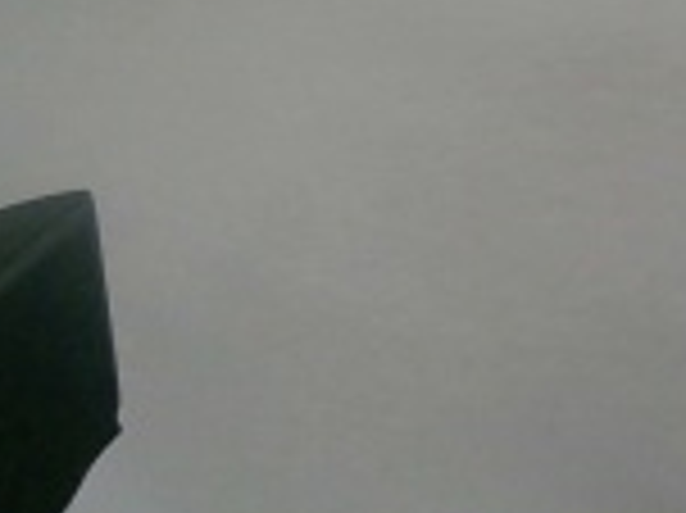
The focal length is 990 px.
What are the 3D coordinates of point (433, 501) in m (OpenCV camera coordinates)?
(0.014, 0.037, 0.151)

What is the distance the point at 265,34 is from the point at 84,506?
0.322 ft

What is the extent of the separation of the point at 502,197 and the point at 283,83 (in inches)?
2.07

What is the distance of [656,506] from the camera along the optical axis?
142 millimetres

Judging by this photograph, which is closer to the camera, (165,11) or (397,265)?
(397,265)

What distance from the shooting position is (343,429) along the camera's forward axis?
0.160 metres

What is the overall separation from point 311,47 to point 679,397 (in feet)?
0.335

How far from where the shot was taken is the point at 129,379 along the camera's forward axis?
174mm

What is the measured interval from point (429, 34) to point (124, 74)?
63 millimetres

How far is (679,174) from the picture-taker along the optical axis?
0.168m

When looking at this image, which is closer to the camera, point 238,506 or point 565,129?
point 238,506

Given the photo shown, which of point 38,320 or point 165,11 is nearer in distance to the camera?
point 38,320

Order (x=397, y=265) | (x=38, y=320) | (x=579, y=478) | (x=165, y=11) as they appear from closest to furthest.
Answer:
(x=38, y=320) → (x=579, y=478) → (x=397, y=265) → (x=165, y=11)

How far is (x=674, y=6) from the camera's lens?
7.37 inches

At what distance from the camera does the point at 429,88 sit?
0.625 feet

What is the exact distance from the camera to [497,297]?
16.5 cm

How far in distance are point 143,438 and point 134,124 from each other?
0.217 feet

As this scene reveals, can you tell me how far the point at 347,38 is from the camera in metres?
0.201

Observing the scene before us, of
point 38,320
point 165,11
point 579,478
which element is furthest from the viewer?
point 165,11

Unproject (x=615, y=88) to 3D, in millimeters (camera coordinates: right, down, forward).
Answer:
(52, -32, 181)

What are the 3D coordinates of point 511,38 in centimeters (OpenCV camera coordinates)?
(3.4, -4.4, 19.2)

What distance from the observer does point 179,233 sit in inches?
7.34

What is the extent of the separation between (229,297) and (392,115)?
0.046 m
